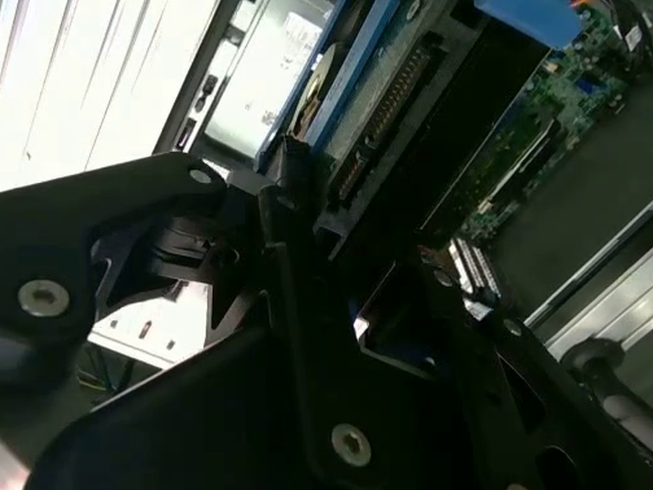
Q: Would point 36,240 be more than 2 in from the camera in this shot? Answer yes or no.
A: Yes
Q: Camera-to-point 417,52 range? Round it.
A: 4 in
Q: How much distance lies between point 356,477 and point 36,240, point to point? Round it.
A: 2 in
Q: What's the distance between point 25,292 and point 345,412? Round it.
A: 2 in
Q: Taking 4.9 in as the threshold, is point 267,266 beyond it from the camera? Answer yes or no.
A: No
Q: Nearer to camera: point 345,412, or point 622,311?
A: Point 345,412
